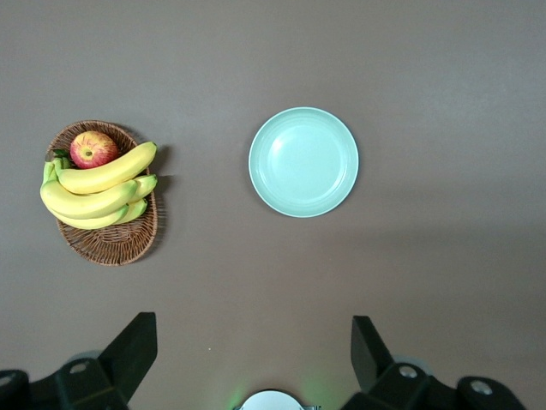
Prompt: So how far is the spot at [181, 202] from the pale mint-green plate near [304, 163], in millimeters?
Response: 254 mm

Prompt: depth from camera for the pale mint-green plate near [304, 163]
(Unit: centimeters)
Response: 62.3 cm

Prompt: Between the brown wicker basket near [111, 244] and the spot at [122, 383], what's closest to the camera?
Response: the spot at [122, 383]

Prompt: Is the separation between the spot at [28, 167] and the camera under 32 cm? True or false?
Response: false

